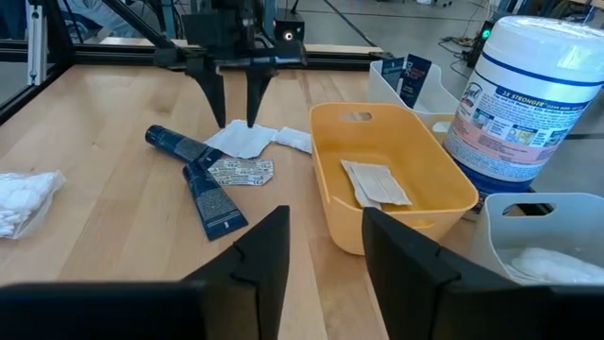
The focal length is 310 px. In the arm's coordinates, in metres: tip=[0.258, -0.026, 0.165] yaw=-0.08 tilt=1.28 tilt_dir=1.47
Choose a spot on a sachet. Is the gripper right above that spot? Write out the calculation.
Sachet: at (377, 184)
Going straight down, the gripper lands: below the image
Offset right in the image ≈ 0.097 m
Offset up in the image ≈ 0.224 m
Image right, in the arm's axes = (cos(yaw), sin(yaw)) = (cos(-0.08), sin(-0.08)) = (0.997, -0.080)
Image up, in the arm's axes = (-sin(yaw), cos(yaw)) = (0.080, 0.997)
Move = offset right * image right + offset up * image up = 0.097 * (0.997, -0.080) + 0.224 * (0.080, 0.997) = (0.115, 0.216) m
New position = tip + move = (0.258, -0.026) + (0.115, 0.216) = (0.373, 0.190) m
Distance to move = sqrt(0.115^2 + 0.216^2) = 0.245 m
Lined up (within 0.02 m)? 0.245 >= 0.02, so no
